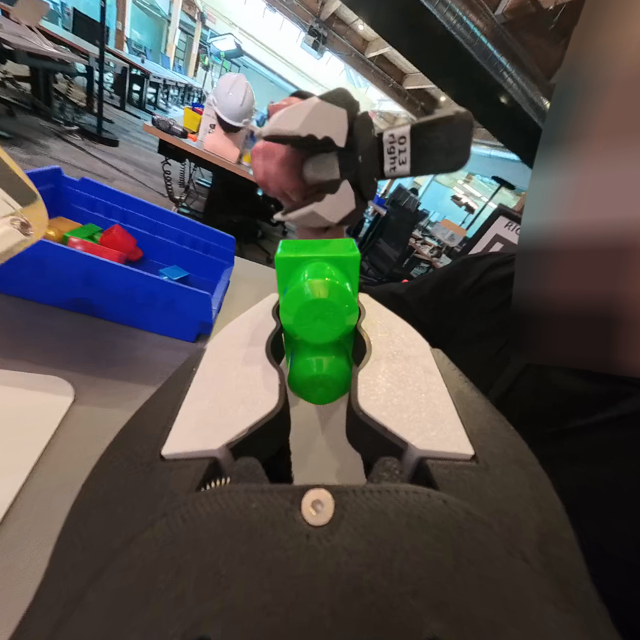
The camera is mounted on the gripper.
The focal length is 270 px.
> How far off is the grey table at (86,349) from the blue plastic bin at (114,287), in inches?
That's roughly 3.2 in.
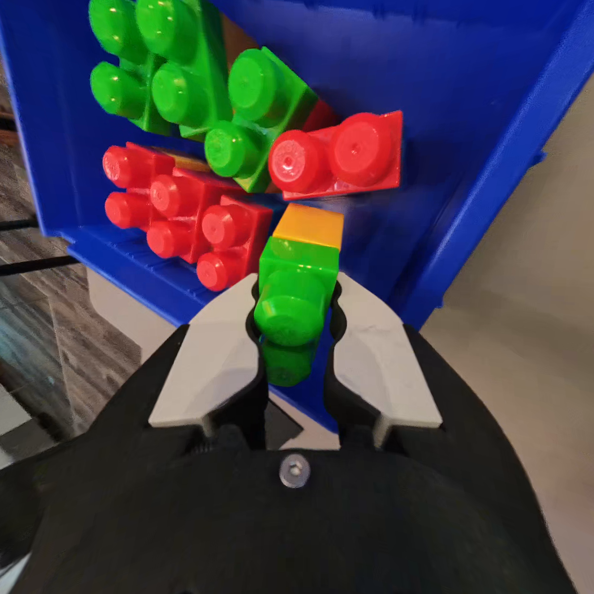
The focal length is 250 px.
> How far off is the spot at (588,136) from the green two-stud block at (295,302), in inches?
That's roughly 6.8 in.
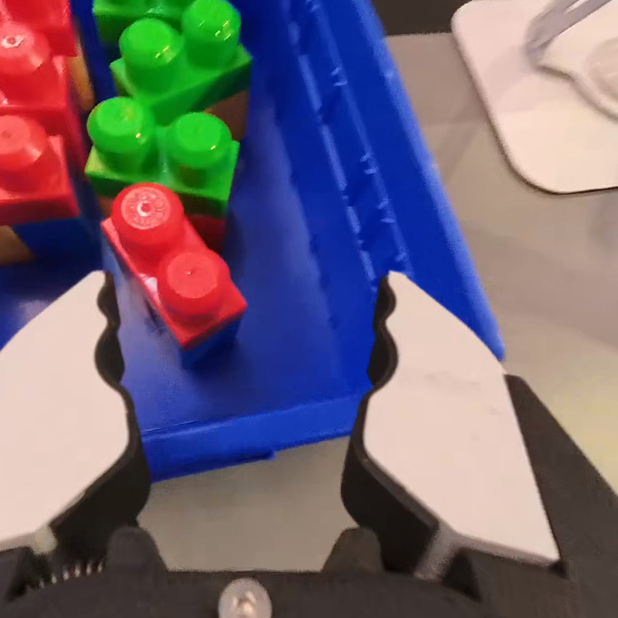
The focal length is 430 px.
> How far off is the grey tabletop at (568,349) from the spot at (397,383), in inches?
That's roughly 8.7 in.
